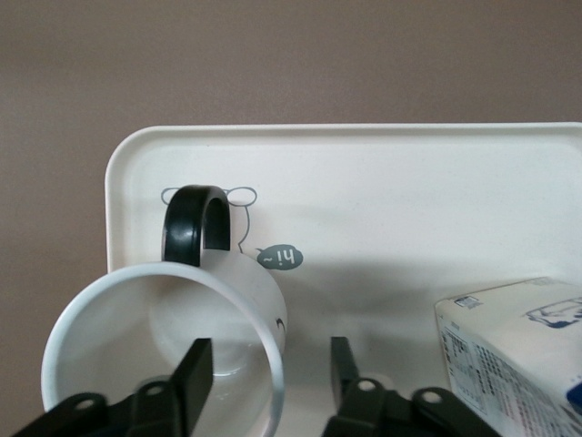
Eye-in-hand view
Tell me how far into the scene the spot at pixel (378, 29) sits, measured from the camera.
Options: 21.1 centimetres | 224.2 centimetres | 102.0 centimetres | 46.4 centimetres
21.1 centimetres
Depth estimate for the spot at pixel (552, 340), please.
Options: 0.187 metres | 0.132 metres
0.132 metres
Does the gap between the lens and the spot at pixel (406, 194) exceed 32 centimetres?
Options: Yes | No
No
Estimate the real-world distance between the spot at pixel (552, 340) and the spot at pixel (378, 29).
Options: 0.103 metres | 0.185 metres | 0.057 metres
0.185 metres
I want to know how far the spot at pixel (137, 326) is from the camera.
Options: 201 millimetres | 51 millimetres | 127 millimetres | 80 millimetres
201 millimetres
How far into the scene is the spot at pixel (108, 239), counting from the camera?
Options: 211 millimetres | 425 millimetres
211 millimetres
